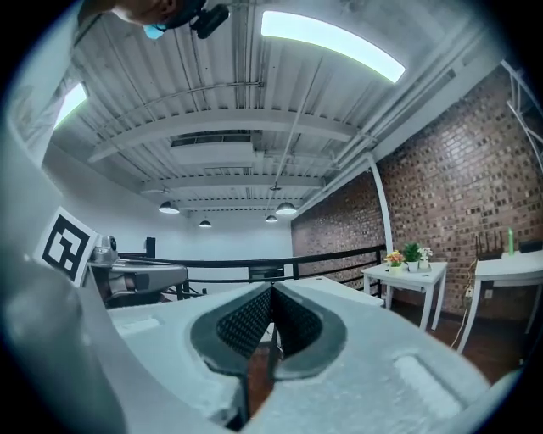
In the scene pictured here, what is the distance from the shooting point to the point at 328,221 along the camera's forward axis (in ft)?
11.34

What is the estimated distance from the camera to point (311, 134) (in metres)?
1.67

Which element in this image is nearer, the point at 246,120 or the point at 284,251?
the point at 246,120

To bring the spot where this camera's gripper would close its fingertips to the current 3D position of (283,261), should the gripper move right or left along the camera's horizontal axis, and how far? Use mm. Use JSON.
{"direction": "right", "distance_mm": 125}

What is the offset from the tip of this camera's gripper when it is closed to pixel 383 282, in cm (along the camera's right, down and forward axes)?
(117.0, 63.9, 92.5)

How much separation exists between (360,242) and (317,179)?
2.10 meters

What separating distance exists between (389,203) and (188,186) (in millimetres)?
4283

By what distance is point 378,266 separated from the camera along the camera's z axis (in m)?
1.27

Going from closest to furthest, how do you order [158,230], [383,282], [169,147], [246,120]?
[383,282]
[246,120]
[169,147]
[158,230]

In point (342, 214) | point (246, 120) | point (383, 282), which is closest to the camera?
point (383, 282)

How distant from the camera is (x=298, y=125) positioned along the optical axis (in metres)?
1.52

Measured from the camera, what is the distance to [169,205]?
8.367ft

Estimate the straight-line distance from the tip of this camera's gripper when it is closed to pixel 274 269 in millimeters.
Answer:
6962

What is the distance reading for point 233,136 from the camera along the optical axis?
1770 mm

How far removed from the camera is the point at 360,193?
2258 mm

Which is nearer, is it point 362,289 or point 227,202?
point 362,289

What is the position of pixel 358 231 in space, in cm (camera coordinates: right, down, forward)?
(172.1, 28.7, 232.4)

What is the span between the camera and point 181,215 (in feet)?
17.06

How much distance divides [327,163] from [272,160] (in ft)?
4.28

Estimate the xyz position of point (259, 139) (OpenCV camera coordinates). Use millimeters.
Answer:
(-245, -1345, 1999)

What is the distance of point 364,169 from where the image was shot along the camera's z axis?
81.23 inches

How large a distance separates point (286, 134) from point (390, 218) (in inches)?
86.98

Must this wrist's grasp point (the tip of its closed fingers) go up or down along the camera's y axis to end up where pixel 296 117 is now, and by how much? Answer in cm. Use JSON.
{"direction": "up", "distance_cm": 123.9}

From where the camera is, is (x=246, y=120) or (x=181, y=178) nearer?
(x=246, y=120)

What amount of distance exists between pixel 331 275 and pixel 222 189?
166.40 inches

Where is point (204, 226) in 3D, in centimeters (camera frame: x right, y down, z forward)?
(-294.8, 38.5, 506.6)

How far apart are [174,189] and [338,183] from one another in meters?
4.28
